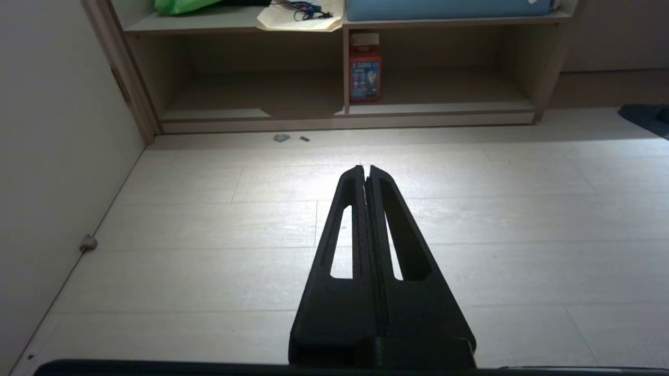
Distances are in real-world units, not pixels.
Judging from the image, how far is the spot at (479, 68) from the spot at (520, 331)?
That's roughly 1.38m.
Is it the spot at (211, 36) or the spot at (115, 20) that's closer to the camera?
The spot at (115, 20), by the look of it.
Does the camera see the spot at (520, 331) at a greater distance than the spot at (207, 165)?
Nope.
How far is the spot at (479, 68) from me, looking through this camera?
Roughly 1.72m from the viewpoint.
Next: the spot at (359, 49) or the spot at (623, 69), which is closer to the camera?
The spot at (359, 49) is nearer.
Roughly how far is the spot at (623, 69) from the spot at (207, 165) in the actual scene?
I get 2.16m.
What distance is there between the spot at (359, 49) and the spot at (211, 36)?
Looks like 0.77m.
